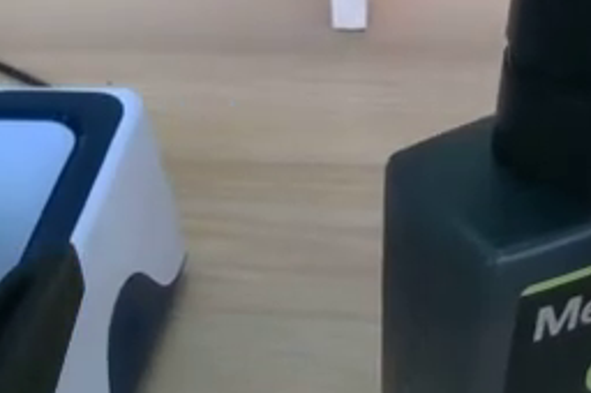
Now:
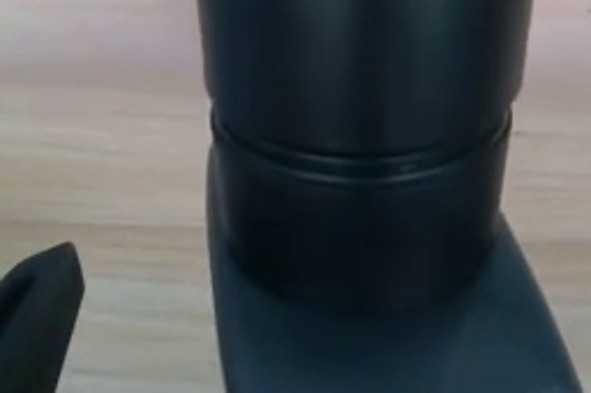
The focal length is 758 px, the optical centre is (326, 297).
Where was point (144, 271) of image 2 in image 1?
[301, 198]
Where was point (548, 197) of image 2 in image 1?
out of view
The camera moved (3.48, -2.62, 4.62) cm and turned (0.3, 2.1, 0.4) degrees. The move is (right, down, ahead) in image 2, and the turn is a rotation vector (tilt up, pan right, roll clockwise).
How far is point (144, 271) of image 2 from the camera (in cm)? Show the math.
Same point in image 1: (301, 198)
Lens distortion: small
Without the rotation = (301, 198) rotated by (-0.3, -2.1, -0.4) degrees = (272, 202)
Shift in x = 272 - 144 = 128 px
Pixels from centre = 272 - 326 = -54 px
Depth = (focal length · move right - pixels from centre · move ahead) / shift = (758 · 3.48 - (-54) · 4.62) / 128 = (2637.84 - (-249.48)) / 128 = 2887.32 / 128 = 22.6 cm
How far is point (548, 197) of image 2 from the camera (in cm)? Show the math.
Same point in image 1: out of view, so can't triangulate
Depth ≈ 24.2 cm
